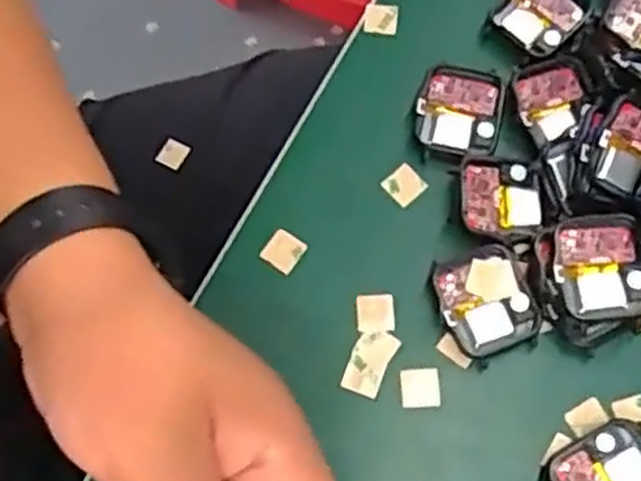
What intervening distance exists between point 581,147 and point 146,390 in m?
0.20

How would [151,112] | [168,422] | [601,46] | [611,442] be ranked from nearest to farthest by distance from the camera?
[168,422] → [611,442] → [601,46] → [151,112]

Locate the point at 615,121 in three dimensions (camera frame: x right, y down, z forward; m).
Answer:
(0.122, -0.049, 0.348)

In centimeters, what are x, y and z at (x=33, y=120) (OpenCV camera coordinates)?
(-11.8, -4.9, 35.8)

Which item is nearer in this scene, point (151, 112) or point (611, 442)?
point (611, 442)

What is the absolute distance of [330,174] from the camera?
0.39 meters

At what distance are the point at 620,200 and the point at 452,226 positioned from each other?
70 millimetres

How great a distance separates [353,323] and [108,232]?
113 mm

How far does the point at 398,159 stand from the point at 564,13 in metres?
0.11

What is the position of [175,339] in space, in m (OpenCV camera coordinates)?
(-0.047, 0.032, 0.280)

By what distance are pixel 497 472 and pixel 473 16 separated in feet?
0.69

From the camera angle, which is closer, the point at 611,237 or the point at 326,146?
the point at 611,237

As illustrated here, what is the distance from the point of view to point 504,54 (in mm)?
393

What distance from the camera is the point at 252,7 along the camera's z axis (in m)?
1.21

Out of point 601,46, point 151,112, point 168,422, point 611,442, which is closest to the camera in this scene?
point 168,422

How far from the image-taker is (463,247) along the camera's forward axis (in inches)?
14.29

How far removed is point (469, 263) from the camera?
360 millimetres

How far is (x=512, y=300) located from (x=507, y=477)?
7.1cm

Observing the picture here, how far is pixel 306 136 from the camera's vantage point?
15.45 inches

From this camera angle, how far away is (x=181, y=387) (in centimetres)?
26.8

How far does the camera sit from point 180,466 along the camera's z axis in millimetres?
259

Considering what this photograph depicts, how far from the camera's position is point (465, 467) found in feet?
1.11

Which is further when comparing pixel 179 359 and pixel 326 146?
pixel 326 146
